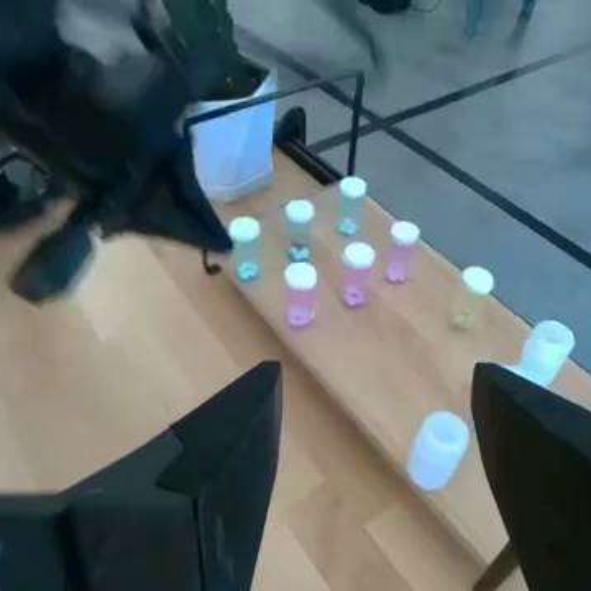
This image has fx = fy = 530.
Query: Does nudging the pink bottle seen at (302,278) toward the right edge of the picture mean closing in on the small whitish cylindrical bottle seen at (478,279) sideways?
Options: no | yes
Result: yes
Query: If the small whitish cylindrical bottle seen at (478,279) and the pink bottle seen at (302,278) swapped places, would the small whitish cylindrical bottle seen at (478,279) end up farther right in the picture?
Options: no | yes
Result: no
